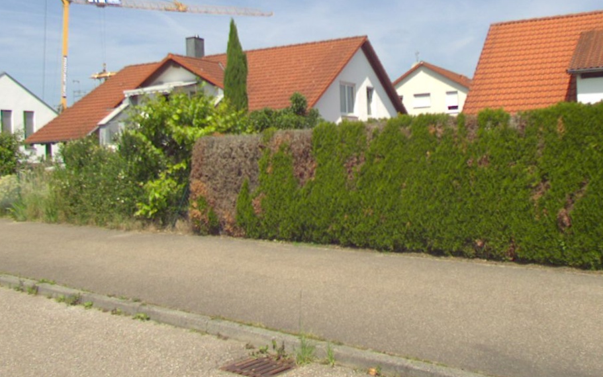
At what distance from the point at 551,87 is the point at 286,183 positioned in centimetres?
1295

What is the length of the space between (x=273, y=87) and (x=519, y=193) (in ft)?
60.3

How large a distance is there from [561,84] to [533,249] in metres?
13.7

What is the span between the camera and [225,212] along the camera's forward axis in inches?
425

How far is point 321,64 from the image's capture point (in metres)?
25.8

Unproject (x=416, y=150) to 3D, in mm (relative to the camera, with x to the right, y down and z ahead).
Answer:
(1464, -480, 8457)

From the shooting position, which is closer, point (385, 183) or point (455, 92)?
point (385, 183)

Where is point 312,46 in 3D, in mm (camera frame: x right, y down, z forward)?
(444, -5917, 28131)

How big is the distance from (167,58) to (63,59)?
107 ft

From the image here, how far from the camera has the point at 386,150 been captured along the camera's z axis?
875cm

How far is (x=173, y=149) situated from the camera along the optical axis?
12.4 m

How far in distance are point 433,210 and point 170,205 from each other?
5408mm

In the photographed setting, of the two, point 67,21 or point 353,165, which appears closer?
point 353,165

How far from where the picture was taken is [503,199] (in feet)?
25.4

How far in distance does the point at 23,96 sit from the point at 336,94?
2311 centimetres

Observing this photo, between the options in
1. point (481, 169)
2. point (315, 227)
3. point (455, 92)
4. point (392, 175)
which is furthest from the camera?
point (455, 92)

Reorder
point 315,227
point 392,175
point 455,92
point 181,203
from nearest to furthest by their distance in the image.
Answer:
point 392,175 < point 315,227 < point 181,203 < point 455,92

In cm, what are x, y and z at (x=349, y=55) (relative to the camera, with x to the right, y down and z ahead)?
(191, -510, 2595)

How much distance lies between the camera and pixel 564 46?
2145 centimetres

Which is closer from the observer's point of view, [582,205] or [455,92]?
[582,205]

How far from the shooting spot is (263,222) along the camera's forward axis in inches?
403

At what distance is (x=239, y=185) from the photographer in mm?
10680

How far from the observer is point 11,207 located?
14732 mm
